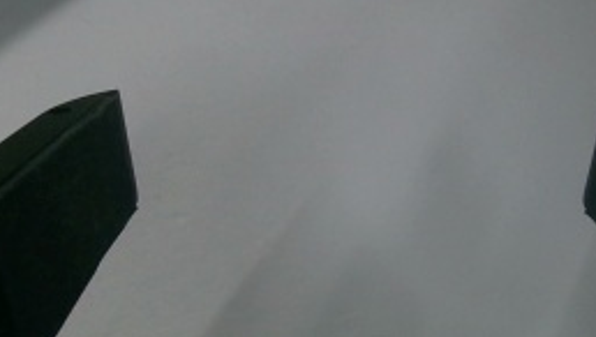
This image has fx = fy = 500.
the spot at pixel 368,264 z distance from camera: 14.0cm
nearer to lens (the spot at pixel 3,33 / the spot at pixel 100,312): The spot at pixel 100,312
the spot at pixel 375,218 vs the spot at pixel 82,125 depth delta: 6.1cm
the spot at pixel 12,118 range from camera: 17.5cm
